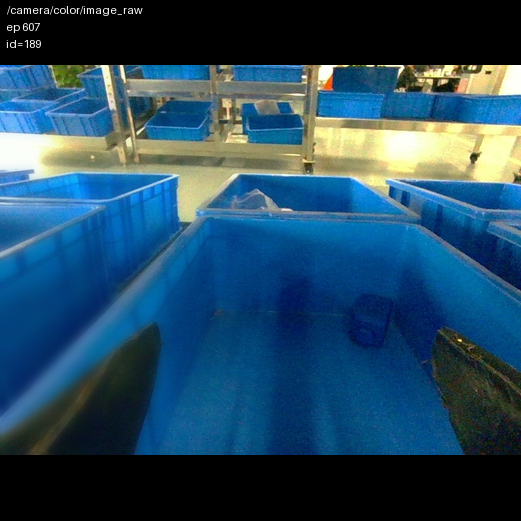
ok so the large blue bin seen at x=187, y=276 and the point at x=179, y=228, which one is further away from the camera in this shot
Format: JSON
{"estimate": "point at x=179, y=228"}
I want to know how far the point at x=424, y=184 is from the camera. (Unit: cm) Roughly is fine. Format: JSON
{"estimate_cm": 91}
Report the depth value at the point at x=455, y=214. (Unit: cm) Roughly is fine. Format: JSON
{"estimate_cm": 57}
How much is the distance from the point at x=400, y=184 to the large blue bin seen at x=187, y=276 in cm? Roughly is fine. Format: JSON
{"estimate_cm": 66}
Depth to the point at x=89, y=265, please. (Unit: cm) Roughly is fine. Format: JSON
{"estimate_cm": 49}
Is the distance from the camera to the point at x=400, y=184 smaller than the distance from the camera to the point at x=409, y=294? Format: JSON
{"estimate": false}
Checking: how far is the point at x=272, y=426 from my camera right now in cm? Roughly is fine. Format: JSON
{"estimate_cm": 35}
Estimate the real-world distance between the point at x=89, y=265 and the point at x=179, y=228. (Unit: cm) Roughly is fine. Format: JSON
{"estimate_cm": 50}
